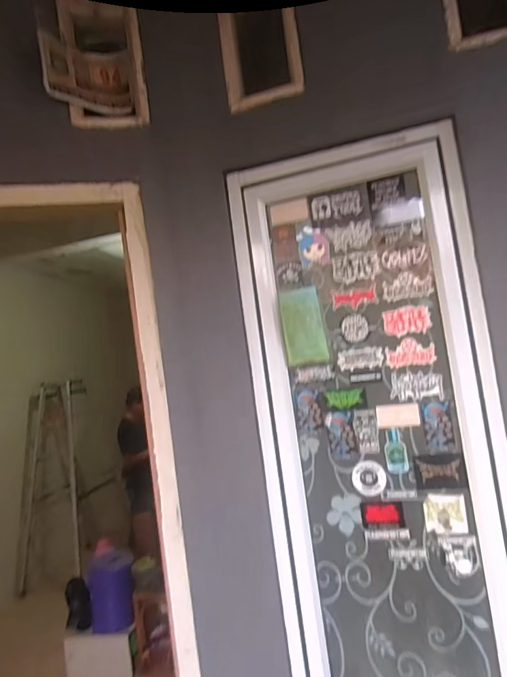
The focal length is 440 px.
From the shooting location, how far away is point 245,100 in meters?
1.030

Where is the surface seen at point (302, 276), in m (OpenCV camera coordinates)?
(0.113, -0.141, 1.007)

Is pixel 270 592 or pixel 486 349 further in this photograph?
pixel 270 592

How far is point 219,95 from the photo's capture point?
3.502 feet

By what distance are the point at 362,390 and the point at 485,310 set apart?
0.974 ft

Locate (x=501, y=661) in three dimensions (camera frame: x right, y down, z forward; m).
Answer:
(0.496, 0.647, 0.882)

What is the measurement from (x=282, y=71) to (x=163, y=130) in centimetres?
33.4

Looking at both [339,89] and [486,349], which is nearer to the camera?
[486,349]

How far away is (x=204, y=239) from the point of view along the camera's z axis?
105.1cm

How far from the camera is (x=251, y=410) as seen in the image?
1017 millimetres

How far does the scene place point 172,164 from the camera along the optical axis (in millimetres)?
1068

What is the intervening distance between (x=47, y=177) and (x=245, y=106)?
516mm

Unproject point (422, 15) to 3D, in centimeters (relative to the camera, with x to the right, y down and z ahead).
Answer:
(35.8, -68.5, 93.4)

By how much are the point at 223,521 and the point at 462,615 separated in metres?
0.526

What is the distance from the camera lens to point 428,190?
0.933 m

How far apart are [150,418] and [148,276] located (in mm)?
338

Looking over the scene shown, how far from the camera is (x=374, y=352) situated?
966mm

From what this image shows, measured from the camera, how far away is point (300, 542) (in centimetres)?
98.9

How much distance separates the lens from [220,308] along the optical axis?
1039 millimetres

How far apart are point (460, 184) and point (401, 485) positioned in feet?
2.116
